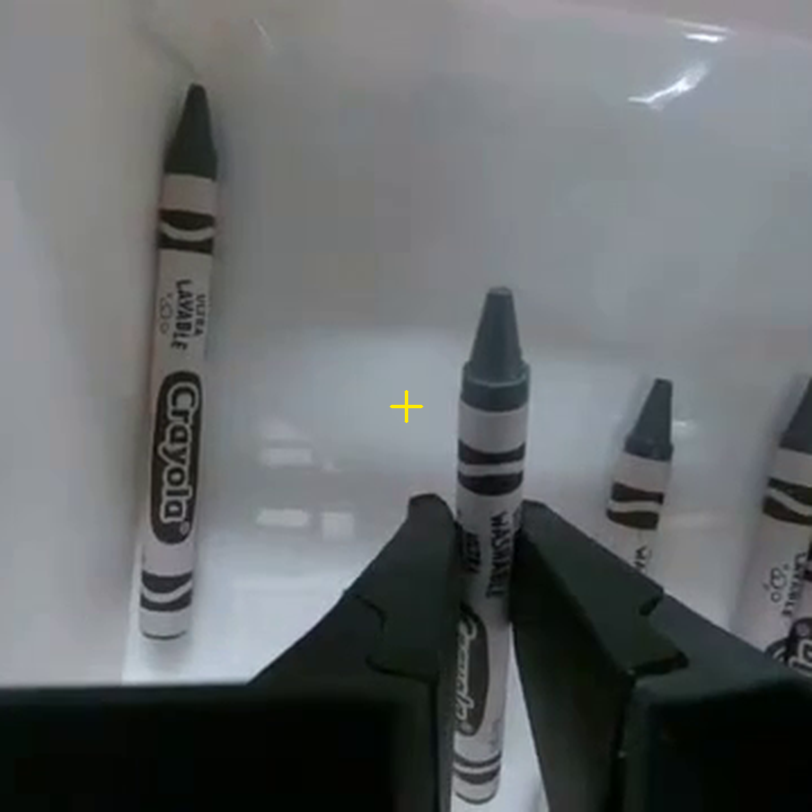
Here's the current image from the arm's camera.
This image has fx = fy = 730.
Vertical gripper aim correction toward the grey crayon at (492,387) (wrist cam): Up
